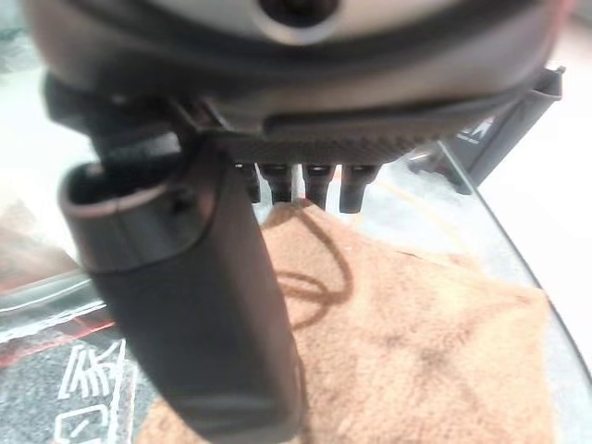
Q1. Which one is more distant from the lens: the spot at (248, 389) or the spot at (461, 232)?
A1. The spot at (461, 232).

Q2. The spot at (281, 317) and the spot at (110, 195): which one is nearer to the camera?
A2. The spot at (110, 195).

Q3. From the camera's point of view, is the spot at (424, 202) more than 0.1 metres away?
A3. Yes.

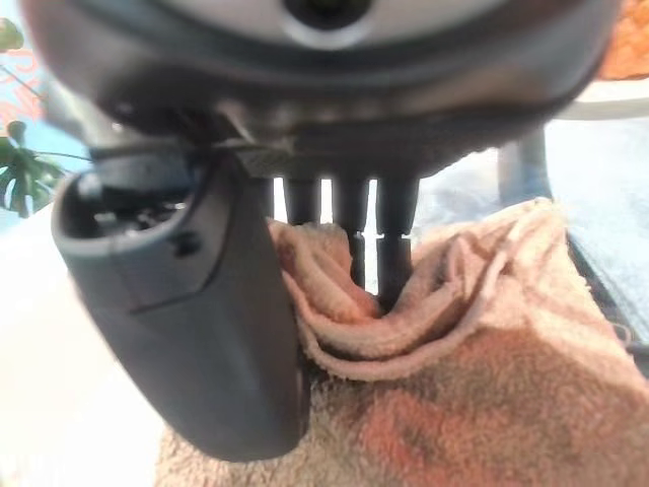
Q4. Which one is more distant from the lens: the spot at (484, 461) or the spot at (212, 45)?
A4. The spot at (484, 461).

Q5. The spot at (293, 58) and the spot at (523, 436): which one is nearer to the camera?
A5. The spot at (293, 58).

Q6. From the camera's point of view, is the spot at (556, 291) more than 0.2 metres away?
A6. No.

